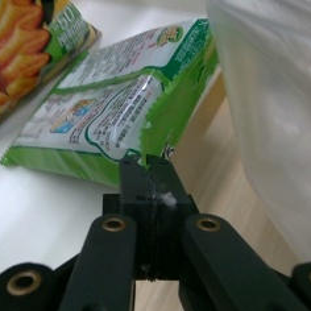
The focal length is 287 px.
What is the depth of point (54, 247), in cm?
16.9
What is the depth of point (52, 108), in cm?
19.1
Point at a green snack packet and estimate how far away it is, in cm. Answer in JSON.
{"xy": [118, 119], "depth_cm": 11.6}
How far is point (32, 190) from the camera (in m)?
0.20
